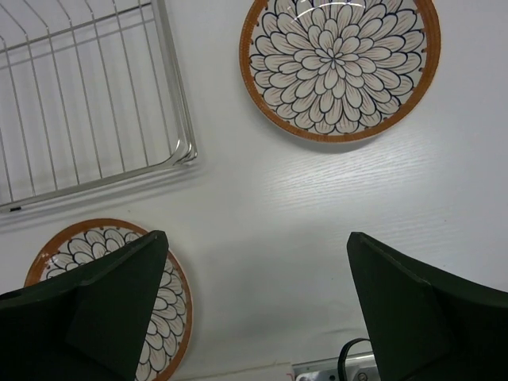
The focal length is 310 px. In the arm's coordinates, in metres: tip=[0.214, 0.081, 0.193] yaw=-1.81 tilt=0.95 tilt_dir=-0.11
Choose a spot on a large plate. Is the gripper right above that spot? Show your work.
Large plate: at (340, 67)
Going straight down, the gripper lands at: (287, 228)
Gap right in the picture ≈ 0.062 m
Gap up in the picture ≈ 0.180 m
Picture right, in the arm's axes = (cos(yaw), sin(yaw)) = (cos(-1.81), sin(-1.81)) = (-0.237, -0.972)
Picture up, in the arm's axes = (-sin(yaw), cos(yaw)) = (0.972, -0.237)
Move = gap right × picture right + gap up × picture up = 0.062 × (-0.237, -0.972) + 0.180 × (0.972, -0.237) = (0.160, -0.103) m
Goal = tip + move = (0.214, 0.081) + (0.160, -0.103) = (0.374, -0.022) m
Length of the move = √(0.160² + (-0.103)²) = 0.190 m
Lined up (within 0.02 m)? 0.190 ≥ 0.02, so no
